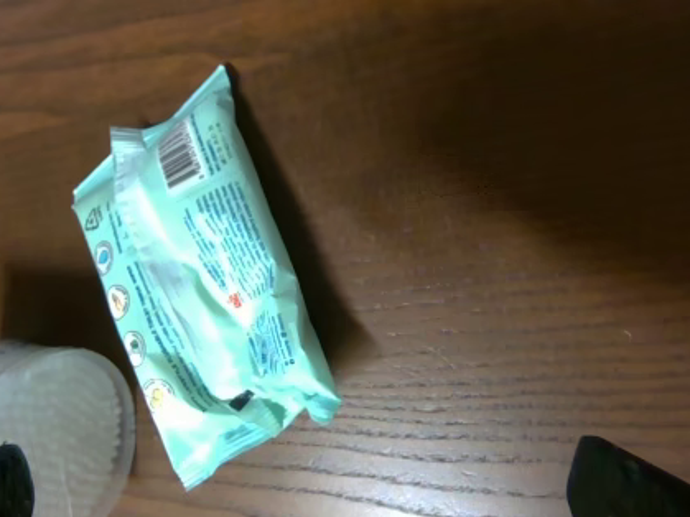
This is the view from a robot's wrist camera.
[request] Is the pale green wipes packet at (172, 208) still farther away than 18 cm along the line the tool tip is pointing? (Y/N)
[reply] N
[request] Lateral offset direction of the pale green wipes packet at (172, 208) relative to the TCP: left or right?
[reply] left
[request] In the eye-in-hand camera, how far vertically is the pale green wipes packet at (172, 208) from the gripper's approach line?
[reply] up by 2.1 cm
